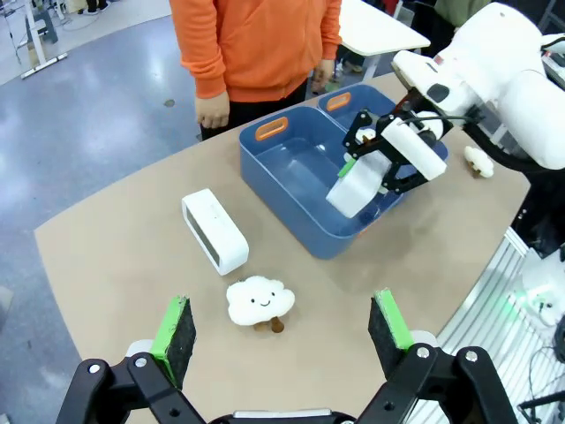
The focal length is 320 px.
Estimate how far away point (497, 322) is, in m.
0.698
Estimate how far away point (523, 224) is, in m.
1.571
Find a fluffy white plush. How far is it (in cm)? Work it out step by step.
Location: (258, 299)
Endpoints: (228, 306), (290, 291)
Span in pixels = √((290 − 228)² + (306 − 291)²) = 64 px
Physical span ≈ 9.5 cm
Distance = focal length × physical span / span in pixels = 320 × 9.5 / 64 = 47.5 cm
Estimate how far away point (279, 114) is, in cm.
61.7
